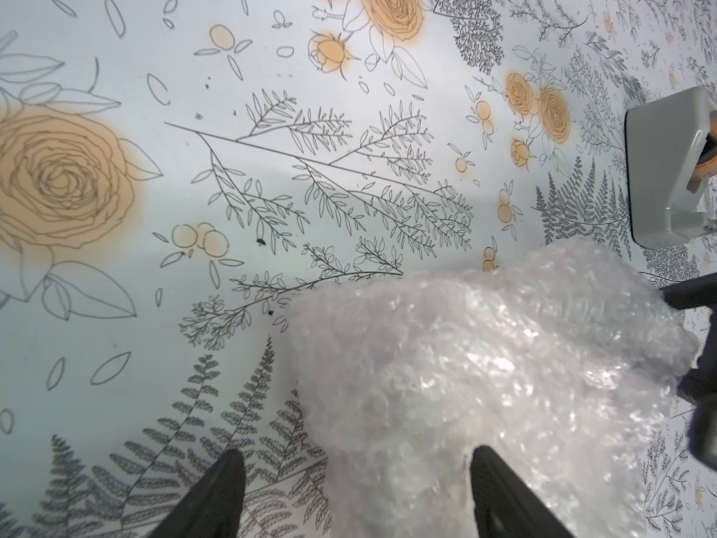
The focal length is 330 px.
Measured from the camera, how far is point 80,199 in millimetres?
102

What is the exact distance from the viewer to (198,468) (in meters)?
0.11

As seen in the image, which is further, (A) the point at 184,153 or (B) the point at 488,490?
(A) the point at 184,153

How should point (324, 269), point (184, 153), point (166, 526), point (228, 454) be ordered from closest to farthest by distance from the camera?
1. point (166, 526)
2. point (228, 454)
3. point (184, 153)
4. point (324, 269)

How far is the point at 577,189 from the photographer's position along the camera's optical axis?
252 mm

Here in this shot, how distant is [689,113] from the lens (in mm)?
266

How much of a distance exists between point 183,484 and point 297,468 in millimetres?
40

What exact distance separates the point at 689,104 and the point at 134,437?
16.17 inches

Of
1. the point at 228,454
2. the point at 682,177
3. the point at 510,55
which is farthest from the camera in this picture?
the point at 682,177

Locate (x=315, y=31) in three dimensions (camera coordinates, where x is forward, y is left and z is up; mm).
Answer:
(150, 20, 100)

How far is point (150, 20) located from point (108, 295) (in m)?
0.09

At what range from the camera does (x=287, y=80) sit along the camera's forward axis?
0.463 ft

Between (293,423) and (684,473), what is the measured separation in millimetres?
386

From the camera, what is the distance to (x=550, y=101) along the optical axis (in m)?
0.24

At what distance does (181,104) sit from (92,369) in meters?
0.09

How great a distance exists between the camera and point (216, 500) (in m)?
0.07

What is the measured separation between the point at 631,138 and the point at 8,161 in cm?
40.4

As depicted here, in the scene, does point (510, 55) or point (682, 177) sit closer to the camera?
point (510, 55)

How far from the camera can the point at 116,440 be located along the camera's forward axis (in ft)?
0.33

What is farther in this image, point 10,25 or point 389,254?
point 389,254

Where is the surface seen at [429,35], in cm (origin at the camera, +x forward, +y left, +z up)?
(18.6, -3.9, 12.1)

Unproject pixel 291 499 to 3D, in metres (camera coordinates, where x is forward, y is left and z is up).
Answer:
(0.126, 0.026, -0.084)

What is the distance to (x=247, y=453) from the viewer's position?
12.0 centimetres
